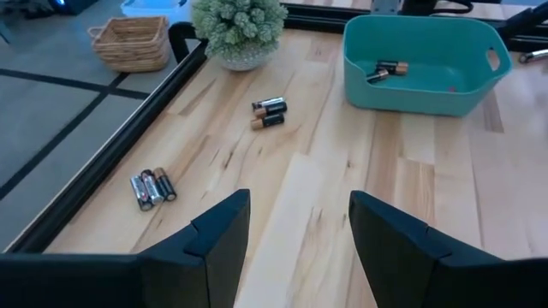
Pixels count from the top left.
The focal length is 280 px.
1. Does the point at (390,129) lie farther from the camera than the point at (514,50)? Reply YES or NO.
NO
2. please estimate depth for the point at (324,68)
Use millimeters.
Relative to the camera, the point at (324,68) sits at a depth of 487 mm.
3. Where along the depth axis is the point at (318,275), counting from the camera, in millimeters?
Looking through the camera, the point at (318,275) is about 271 mm away.
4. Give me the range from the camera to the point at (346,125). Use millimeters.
The z-distance from the camera to the point at (346,125) is 397 mm.
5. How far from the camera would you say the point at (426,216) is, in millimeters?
The point at (426,216) appears at a camera distance of 302 mm.
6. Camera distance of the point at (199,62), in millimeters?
The camera is separated from the point at (199,62) by 512 mm.
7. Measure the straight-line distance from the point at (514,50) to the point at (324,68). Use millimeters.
The Euclidean distance from the point at (514,50) to the point at (324,68) measures 332 mm.
